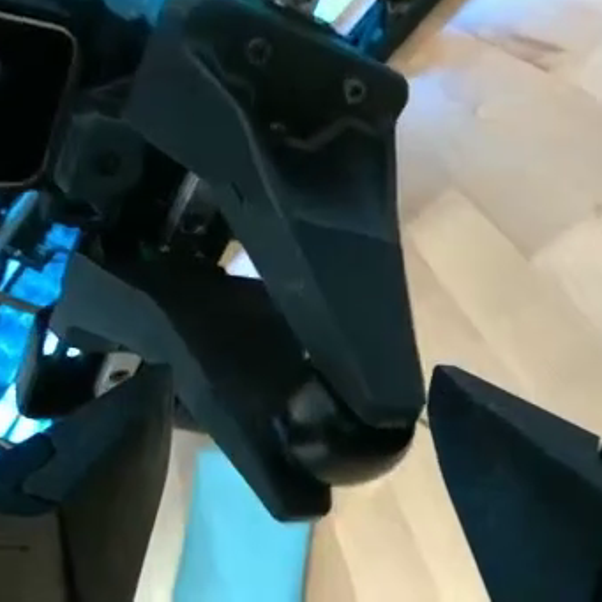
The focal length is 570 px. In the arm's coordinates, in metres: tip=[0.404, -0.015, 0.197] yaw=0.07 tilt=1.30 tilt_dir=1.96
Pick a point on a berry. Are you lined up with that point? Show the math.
Berry: at (315, 429)
Spot straight below the gripper: (306, 390)
Offset right in the image ≈ 0.003 m
Offset up in the image ≈ -0.011 m
Image right, in the arm's axes = (cos(yaw), sin(yaw)) = (cos(0.07), sin(0.07)) = (0.998, 0.070)
Image up, in the arm's axes = (-sin(yaw), cos(yaw)) = (-0.070, 0.998)
Move = offset right × image right + offset up × image up = 0.003 × (0.998, 0.070) + (-0.011) × (-0.070, 0.998) = (0.004, -0.011) m
Target = tip + move = (0.404, -0.015) + (0.004, -0.011) = (0.408, -0.026) m
Distance to move = √(0.004² + (-0.011)²) = 0.012 m
Lined up (within 0.02 m)? 0.012 < 0.02, so yes
